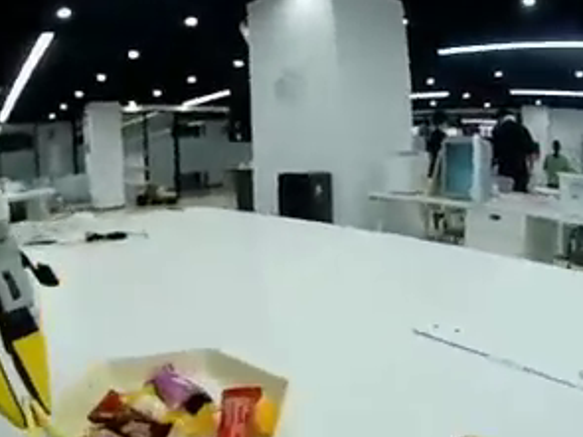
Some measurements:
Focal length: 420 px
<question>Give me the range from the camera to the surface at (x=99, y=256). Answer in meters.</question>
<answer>1.027</answer>
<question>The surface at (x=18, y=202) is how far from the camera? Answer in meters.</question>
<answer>4.621</answer>
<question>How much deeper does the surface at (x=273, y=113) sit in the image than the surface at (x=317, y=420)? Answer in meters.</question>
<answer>3.113</answer>
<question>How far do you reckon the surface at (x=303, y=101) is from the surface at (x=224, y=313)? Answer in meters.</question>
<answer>2.816</answer>
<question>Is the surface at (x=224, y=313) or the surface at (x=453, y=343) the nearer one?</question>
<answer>surface at (x=453, y=343)</answer>
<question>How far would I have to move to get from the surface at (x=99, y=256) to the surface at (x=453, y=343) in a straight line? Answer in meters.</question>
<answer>0.894</answer>
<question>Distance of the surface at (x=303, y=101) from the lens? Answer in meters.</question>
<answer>3.227</answer>
